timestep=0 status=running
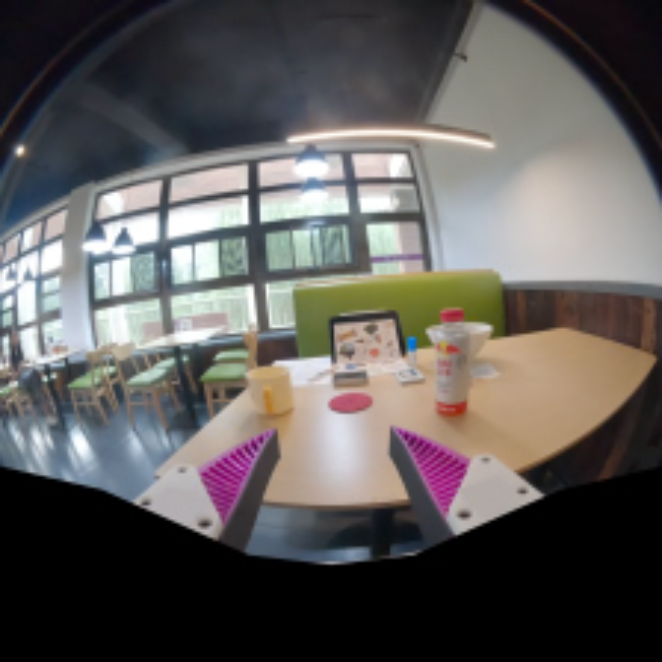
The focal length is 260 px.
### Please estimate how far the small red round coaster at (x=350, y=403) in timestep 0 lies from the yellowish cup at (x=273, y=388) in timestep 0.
approx. 0.15 m

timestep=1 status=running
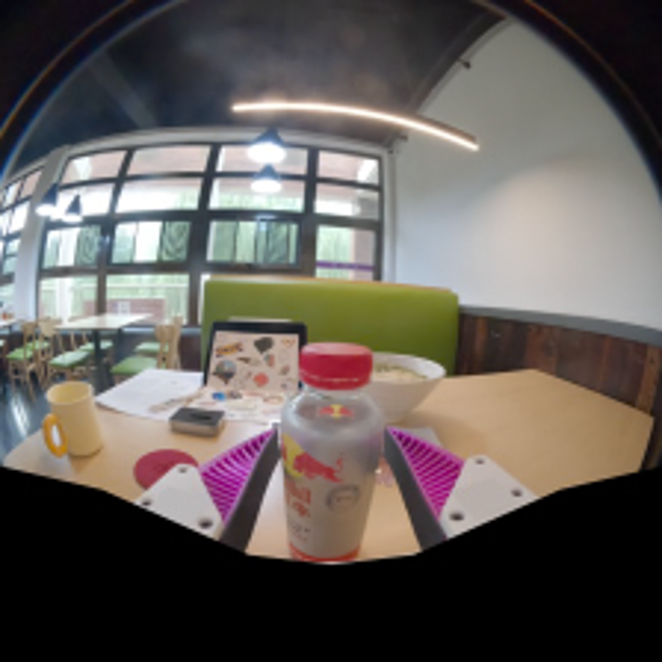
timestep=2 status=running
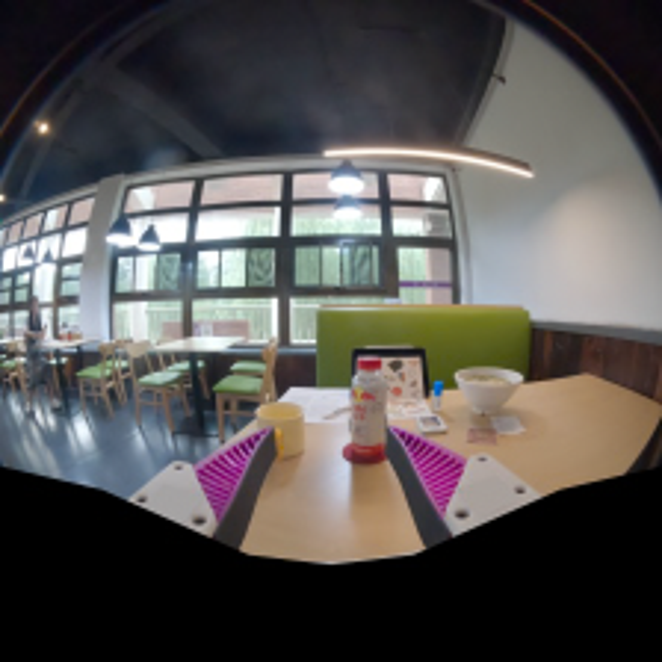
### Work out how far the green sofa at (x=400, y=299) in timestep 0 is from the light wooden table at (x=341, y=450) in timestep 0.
approx. 1.14 m

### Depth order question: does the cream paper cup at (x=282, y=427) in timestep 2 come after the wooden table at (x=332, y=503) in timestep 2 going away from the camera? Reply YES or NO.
YES

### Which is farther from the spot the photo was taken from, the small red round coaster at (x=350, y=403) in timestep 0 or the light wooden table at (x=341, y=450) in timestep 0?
the small red round coaster

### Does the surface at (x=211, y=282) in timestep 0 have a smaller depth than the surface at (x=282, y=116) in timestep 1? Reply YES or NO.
NO

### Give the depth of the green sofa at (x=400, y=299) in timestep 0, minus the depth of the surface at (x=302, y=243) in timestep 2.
-1.69 m

